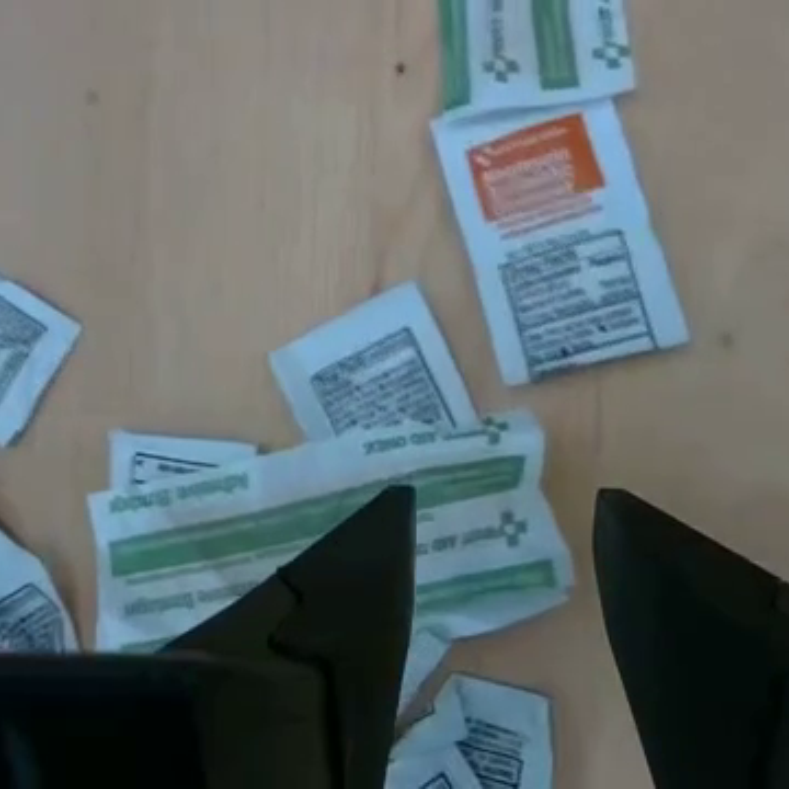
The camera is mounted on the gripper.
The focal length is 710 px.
Are you pointing at the orange-printed packet seen at (579, 299) closely enough that the miss is under 0.05 m?
[A] No
[B] Yes
B
Are you pointing at the white packet seen at (364, 373) closely enough that the miss is under 0.01 m?
[A] Yes
[B] No
B
Please tell me the depth of the orange-printed packet seen at (579, 299) as seen from the camera.
[A] 1.273 m
[B] 0.125 m
[C] 0.587 m
[D] 0.271 m
B
